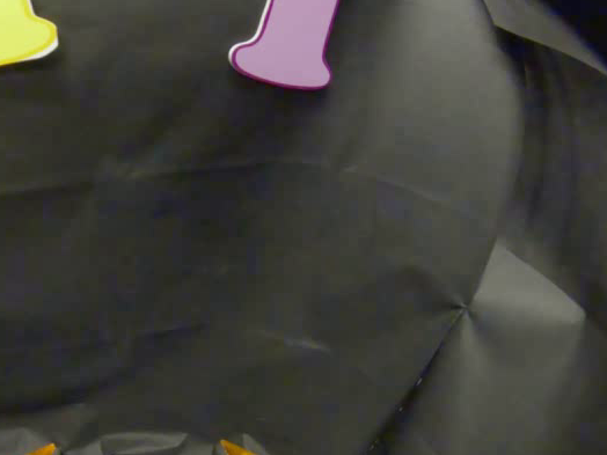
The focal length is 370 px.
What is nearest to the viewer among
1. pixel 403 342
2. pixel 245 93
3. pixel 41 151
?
pixel 41 151

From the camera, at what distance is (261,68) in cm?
38.7

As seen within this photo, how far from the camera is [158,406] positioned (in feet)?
1.798

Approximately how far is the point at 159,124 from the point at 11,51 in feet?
0.604

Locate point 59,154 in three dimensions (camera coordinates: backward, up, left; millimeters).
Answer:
(-327, 102, 241)

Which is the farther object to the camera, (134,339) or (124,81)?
(134,339)

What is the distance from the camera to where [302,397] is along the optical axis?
1.991ft

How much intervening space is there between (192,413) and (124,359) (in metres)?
0.192

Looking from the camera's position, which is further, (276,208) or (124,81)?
(276,208)

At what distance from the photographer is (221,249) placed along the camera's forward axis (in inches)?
18.73

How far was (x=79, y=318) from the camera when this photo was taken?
424 millimetres

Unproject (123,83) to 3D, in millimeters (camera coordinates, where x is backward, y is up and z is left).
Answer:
(-325, 178, 159)

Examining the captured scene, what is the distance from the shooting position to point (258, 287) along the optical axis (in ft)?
1.744

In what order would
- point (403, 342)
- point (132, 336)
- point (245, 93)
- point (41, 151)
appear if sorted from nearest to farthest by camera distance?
point (41, 151), point (245, 93), point (132, 336), point (403, 342)

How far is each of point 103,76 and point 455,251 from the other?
515 millimetres

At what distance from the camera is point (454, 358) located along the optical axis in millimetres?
529

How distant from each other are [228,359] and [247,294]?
0.475ft

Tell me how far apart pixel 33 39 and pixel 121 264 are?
1.083 ft

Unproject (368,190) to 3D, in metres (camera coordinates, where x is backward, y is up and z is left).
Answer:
(-0.511, 0.060, -0.094)

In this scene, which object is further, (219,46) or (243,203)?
(243,203)

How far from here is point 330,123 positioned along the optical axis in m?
0.456

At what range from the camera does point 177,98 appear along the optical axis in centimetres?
36.4

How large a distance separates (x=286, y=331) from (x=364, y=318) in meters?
0.129
